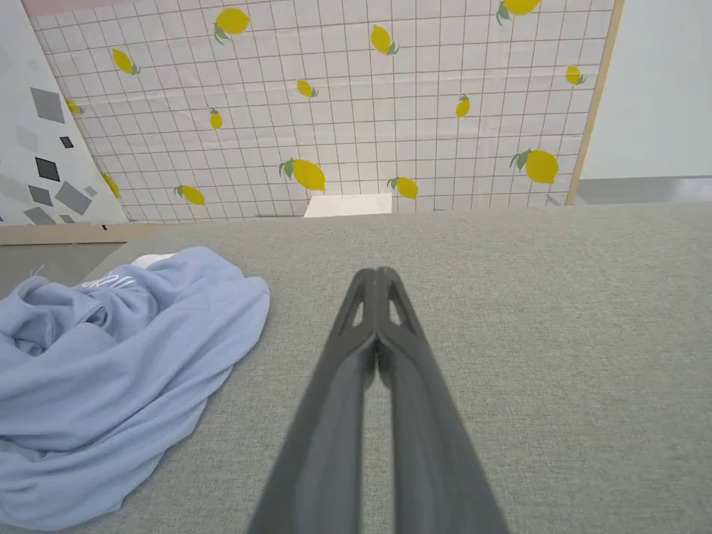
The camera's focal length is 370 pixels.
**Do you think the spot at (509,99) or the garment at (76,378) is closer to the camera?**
the garment at (76,378)

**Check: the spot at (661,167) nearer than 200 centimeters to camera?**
yes

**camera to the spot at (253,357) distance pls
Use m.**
0.276 meters

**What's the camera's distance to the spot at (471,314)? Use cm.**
28.8 centimeters

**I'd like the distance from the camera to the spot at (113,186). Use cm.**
101.0 centimeters

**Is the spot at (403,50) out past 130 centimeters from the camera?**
no

